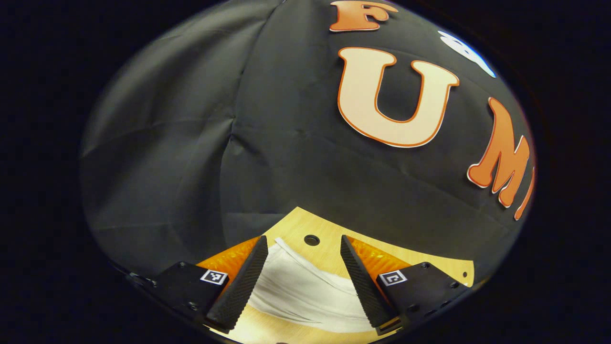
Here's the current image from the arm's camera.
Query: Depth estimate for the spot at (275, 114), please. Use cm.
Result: Roughly 39 centimetres.
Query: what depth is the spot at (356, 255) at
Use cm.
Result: 10 centimetres from the camera.
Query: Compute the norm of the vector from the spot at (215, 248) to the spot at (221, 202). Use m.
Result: Estimated: 0.28 metres.
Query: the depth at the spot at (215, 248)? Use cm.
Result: 53 centimetres or so.
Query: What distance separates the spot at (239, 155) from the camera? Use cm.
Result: The camera is 46 centimetres from the spot at (239, 155).
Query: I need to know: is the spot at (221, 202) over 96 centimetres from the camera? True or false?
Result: false
